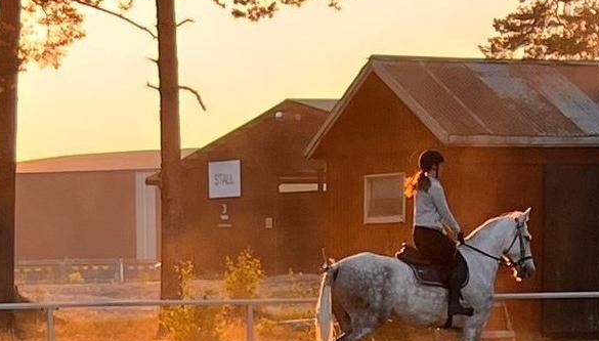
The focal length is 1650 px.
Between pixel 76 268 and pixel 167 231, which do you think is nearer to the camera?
pixel 167 231

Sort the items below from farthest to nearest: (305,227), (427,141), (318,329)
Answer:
1. (305,227)
2. (427,141)
3. (318,329)

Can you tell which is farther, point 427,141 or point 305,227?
point 305,227

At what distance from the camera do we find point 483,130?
25304 millimetres

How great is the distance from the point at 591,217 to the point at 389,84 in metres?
3.85

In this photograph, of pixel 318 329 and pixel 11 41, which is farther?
pixel 11 41

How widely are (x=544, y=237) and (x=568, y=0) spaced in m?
15.6

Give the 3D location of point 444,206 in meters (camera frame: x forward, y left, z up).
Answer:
(17.40, -1.52, -0.37)

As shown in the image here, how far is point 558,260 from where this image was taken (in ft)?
85.4

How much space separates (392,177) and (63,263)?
29.5 metres

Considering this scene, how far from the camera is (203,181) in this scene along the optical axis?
2120 inches

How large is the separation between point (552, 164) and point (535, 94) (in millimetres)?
1919

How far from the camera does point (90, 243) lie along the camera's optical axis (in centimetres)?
7664

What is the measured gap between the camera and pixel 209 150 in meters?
53.7

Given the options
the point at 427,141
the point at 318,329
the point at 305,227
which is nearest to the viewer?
the point at 318,329

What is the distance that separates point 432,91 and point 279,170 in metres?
25.5

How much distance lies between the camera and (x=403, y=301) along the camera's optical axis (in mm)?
17981

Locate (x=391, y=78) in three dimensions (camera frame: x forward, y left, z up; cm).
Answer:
(2699, -150, 150)

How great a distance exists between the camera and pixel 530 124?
26117 mm

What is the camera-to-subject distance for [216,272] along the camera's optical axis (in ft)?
177

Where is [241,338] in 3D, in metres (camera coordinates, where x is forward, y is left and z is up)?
(25.98, 0.92, -2.63)

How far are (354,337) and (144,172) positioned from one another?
5433cm

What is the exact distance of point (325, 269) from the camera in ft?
60.3
